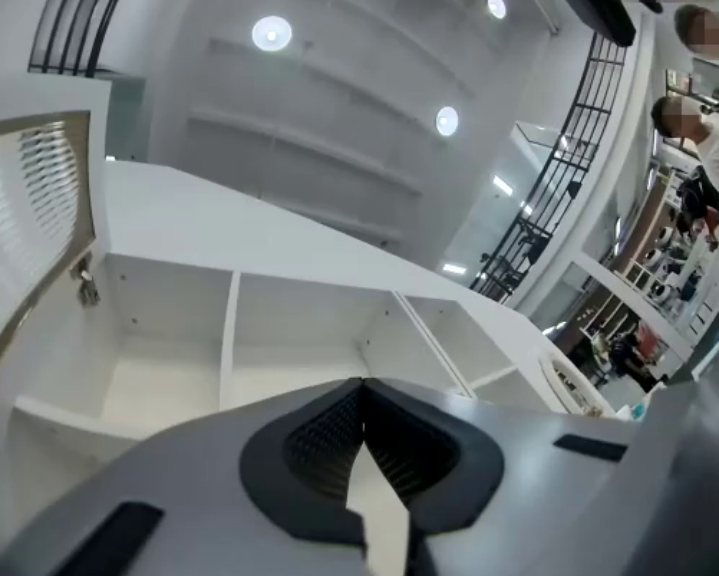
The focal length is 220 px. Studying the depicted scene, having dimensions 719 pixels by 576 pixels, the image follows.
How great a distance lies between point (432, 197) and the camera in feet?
14.99

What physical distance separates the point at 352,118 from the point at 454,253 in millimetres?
3967

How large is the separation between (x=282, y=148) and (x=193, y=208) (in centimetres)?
305.5

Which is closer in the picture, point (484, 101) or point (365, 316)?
point (365, 316)

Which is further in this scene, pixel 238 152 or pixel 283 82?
pixel 238 152

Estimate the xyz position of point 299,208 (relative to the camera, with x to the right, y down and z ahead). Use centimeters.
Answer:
(-122.1, -158.7, 410.0)

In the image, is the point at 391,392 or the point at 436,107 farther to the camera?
the point at 436,107

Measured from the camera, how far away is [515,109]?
3311 mm

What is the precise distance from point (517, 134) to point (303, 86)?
4646 mm

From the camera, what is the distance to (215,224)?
3.265ft

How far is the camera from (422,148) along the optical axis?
12.552ft

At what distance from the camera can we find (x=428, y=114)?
10.994ft

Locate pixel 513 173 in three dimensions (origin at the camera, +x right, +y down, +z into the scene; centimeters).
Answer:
(374.5, -274.3, 417.4)

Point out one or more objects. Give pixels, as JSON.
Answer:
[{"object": "metal hinge", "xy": [85, 283]}]

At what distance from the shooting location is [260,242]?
103.5 cm

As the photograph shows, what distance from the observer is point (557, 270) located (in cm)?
284.7

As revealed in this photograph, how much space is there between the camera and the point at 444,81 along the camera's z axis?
2.92 metres

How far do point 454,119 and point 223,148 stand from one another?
4370 mm
